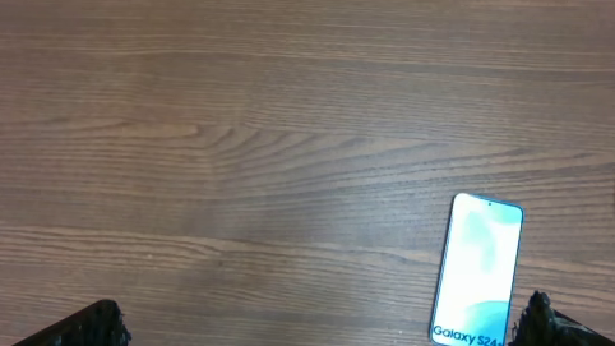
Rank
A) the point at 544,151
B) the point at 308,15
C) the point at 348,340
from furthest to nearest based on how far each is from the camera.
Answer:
the point at 308,15
the point at 544,151
the point at 348,340

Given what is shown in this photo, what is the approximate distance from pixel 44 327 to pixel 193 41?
347mm

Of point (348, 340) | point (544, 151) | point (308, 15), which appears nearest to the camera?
point (348, 340)

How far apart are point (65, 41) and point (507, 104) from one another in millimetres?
519

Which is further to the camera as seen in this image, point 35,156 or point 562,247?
point 35,156

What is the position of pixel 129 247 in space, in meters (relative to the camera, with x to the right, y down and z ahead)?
(-0.189, 0.079, 0.448)

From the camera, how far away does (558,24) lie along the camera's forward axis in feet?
1.58

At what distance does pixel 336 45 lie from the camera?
0.48m

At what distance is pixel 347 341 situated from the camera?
42.0 cm

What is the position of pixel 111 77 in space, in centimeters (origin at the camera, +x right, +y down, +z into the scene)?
(-22.4, -11.0, 48.7)

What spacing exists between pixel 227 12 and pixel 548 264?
460 mm

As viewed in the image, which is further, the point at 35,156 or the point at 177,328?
the point at 35,156

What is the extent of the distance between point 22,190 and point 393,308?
0.42 m

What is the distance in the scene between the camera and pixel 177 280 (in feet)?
1.44

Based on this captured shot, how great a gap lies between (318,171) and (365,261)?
0.11 meters

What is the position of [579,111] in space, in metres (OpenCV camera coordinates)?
(0.313, -0.071, 0.459)

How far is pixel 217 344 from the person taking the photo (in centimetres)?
42.5

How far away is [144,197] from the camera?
18.03 inches

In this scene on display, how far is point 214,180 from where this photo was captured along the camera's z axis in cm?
45.9

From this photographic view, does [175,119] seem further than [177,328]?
Yes

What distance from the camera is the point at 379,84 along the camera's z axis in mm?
474

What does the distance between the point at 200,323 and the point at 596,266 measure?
0.42 m

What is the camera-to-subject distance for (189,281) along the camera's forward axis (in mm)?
438
